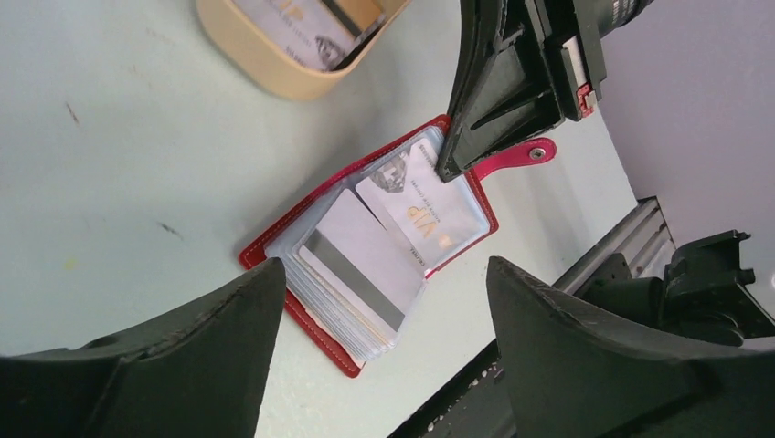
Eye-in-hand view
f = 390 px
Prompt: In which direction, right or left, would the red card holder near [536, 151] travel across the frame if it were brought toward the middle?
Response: Left.

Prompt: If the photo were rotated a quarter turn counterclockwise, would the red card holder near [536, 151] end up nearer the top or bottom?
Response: Top.

